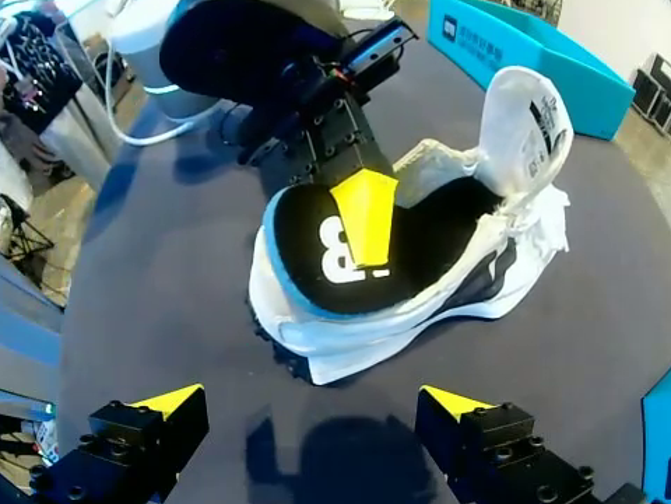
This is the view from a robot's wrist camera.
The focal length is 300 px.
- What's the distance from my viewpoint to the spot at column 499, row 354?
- About 20.2cm.
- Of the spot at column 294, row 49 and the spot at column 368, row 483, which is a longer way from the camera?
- The spot at column 368, row 483.
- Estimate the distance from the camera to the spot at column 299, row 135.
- About 14.9cm.
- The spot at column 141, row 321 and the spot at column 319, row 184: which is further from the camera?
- The spot at column 141, row 321.
